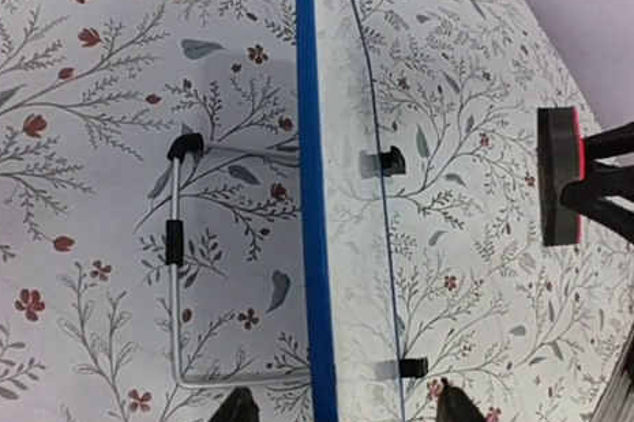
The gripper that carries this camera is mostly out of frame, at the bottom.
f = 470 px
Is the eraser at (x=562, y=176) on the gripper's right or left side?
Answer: right
